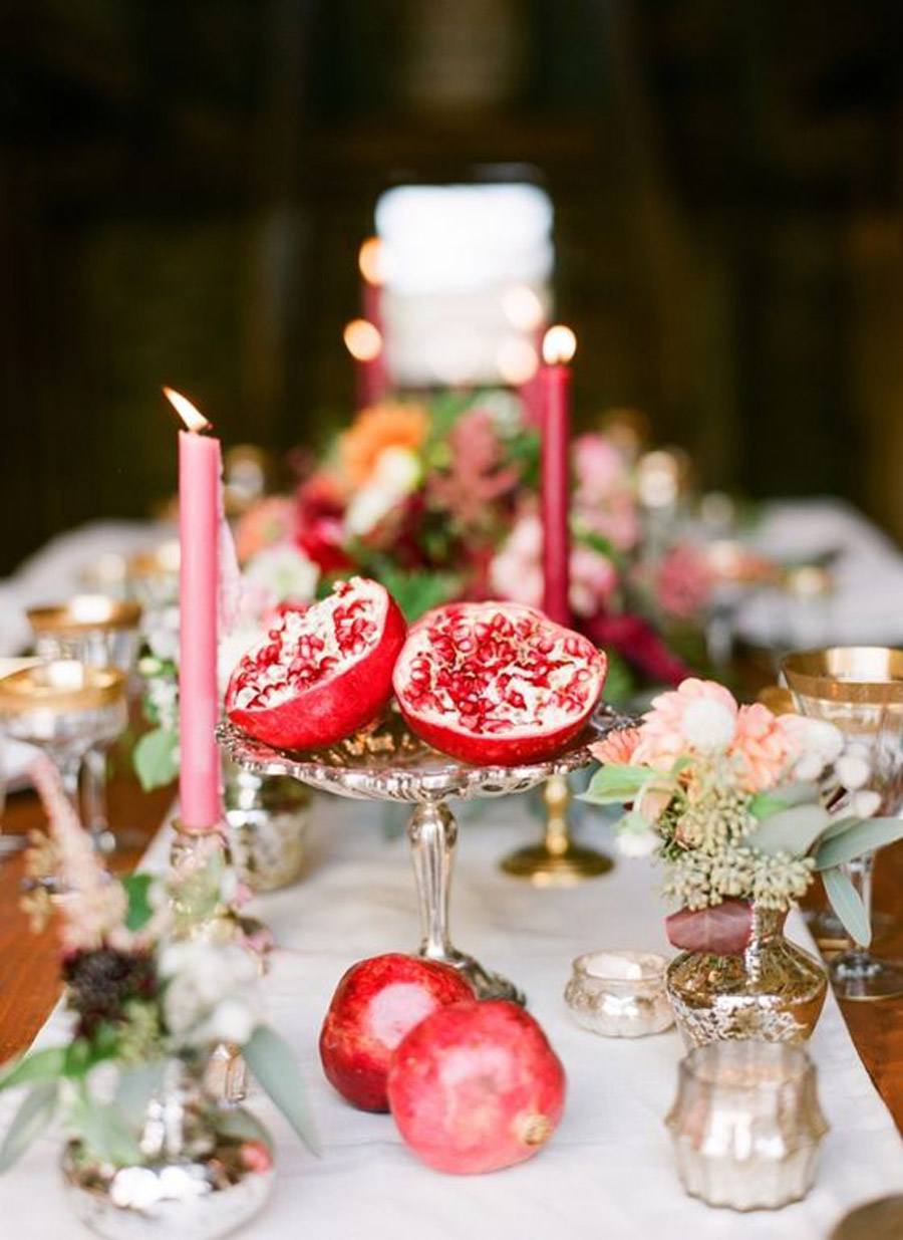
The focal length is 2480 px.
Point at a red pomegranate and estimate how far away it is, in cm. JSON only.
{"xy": [497, 682], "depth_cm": 116.4}
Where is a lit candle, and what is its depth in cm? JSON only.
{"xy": [197, 615], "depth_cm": 109.6}
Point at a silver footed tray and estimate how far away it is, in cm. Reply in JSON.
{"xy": [428, 794], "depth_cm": 114.0}
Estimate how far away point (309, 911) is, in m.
1.36
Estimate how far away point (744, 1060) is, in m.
1.00
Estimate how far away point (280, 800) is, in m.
1.39
